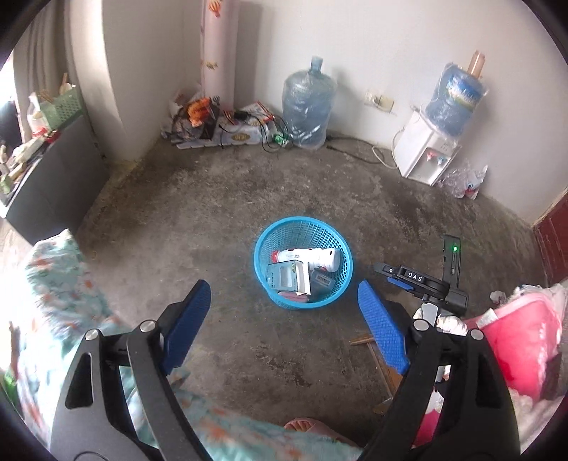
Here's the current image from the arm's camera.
For this image, is the white bottle at 309,258 less than 200 mm away from the camera? nope
For this image, is the spot at pixel 122,122 less than 310 mm away from the camera? nope
For this image, is the spot at pixel 464,150 less than 500 mm away from the camera? nope
